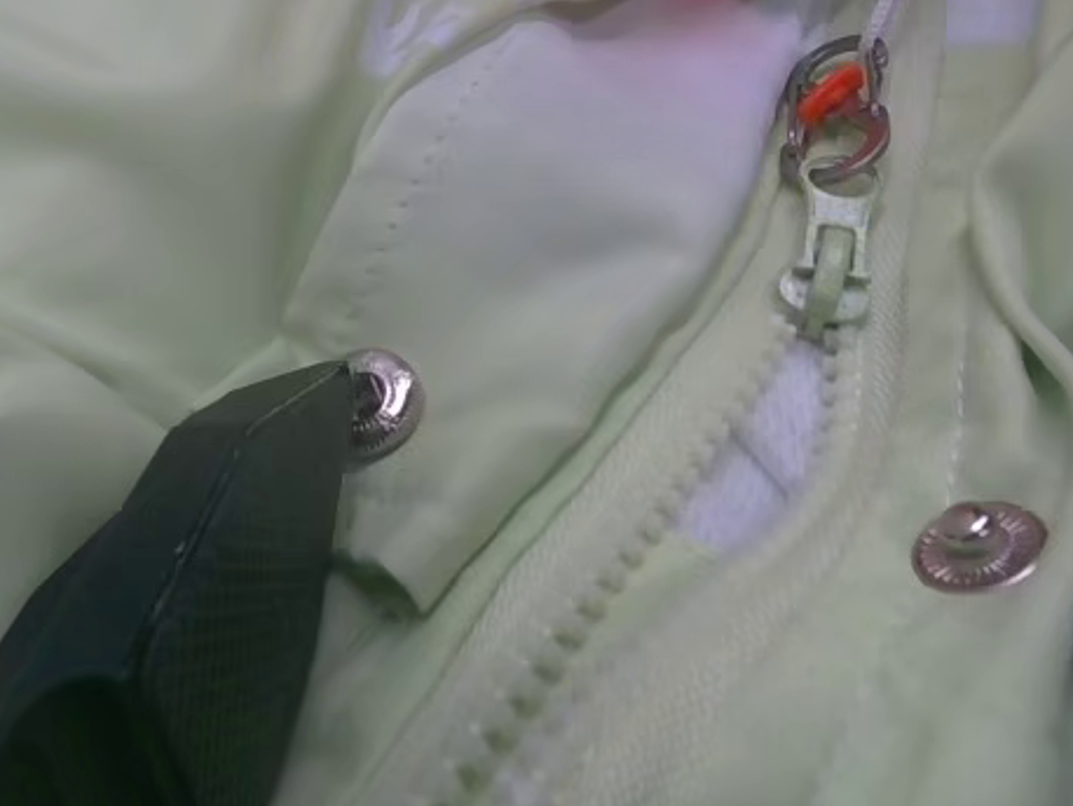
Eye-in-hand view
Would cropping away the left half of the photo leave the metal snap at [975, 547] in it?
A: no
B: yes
B
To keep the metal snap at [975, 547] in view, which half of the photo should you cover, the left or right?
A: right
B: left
B
